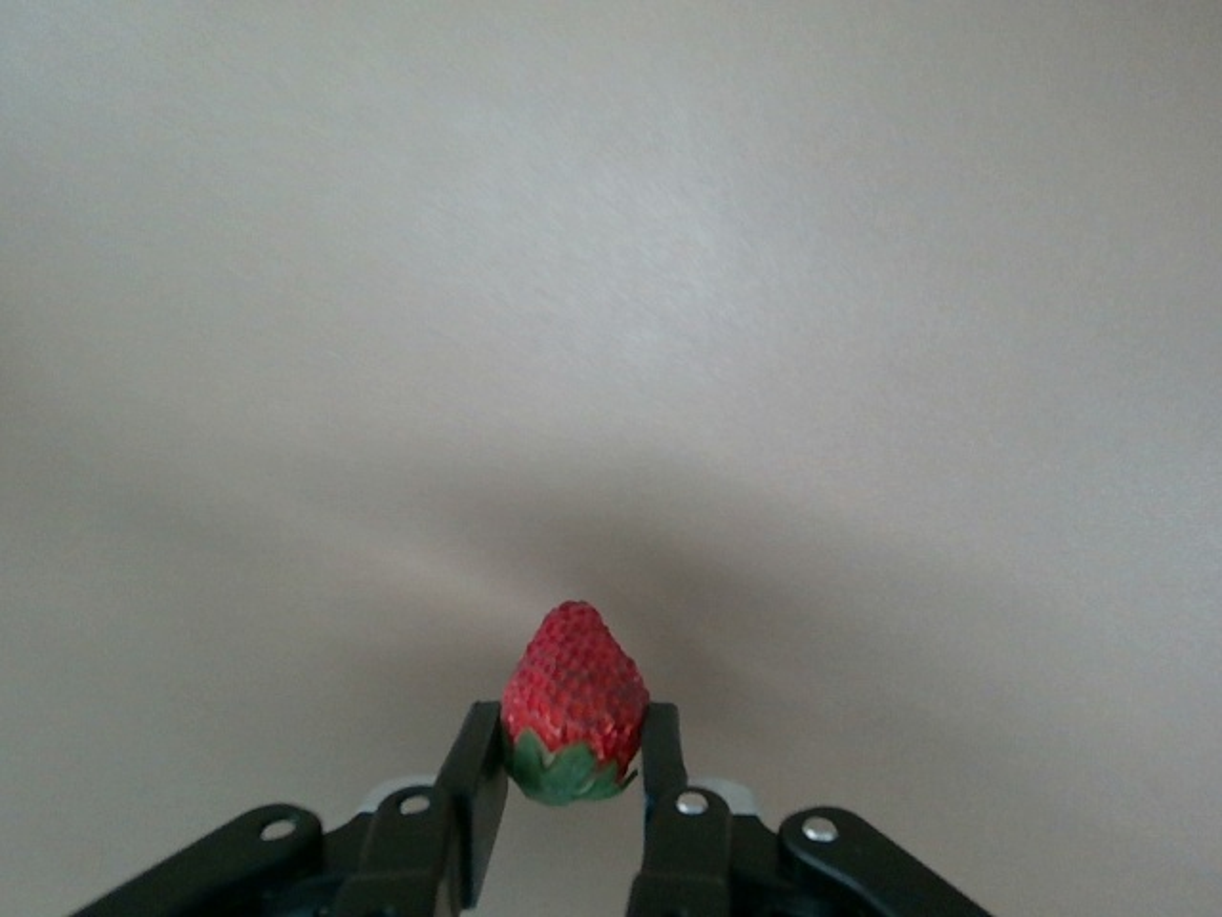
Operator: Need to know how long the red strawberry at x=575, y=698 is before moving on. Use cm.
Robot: It comes to about 4.2 cm.
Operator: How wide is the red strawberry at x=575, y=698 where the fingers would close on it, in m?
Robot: It measures about 0.029 m.
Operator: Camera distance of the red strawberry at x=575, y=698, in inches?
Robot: That's 5.7 in.
